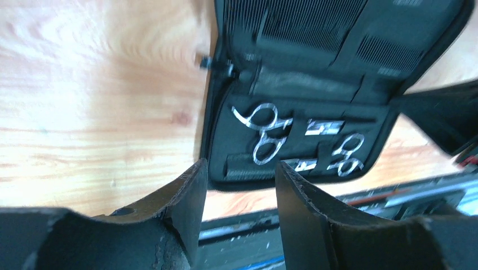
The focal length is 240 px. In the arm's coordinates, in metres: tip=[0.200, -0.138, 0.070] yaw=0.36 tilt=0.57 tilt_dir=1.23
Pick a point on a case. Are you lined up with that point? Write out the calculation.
Case: pixel (322, 59)
Spot straight below the gripper: (213, 127)
Offset right in the picture: about 0.093 m
Offset up in the picture: about 0.051 m
Picture right, in the arm's axes = (cos(yaw), sin(yaw)) = (cos(0.36), sin(0.36)) = (0.936, 0.352)
Picture up, in the arm's axes = (-sin(yaw), cos(yaw)) = (-0.352, 0.936)
Move = offset right * picture right + offset up * picture up = 0.093 * (0.936, 0.352) + 0.051 * (-0.352, 0.936) = (0.069, 0.080) m
Target = tip + move = (0.200, -0.138) + (0.069, 0.080) = (0.269, -0.058) m
Length of the move = sqrt(0.069^2 + 0.080^2) = 0.106 m
Lined up (within 0.02 m)? 0.106 >= 0.02, so no
